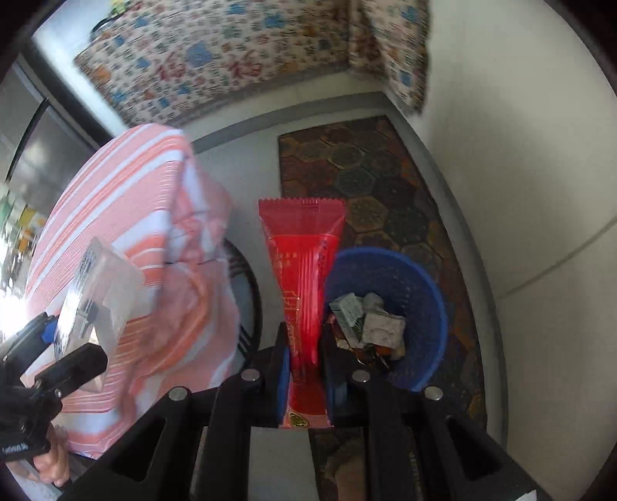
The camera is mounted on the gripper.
<question>What's the distance from my viewpoint to the long red snack wrapper (cm)?</question>
<answer>8.3 centimetres</answer>
<question>Is a dark patterned rug visible? Return a boolean.</question>
<answer>true</answer>
<question>How far away does the point at (487, 286) sit from the point where this was shot (cm)?</question>
<answer>49.5 centimetres</answer>
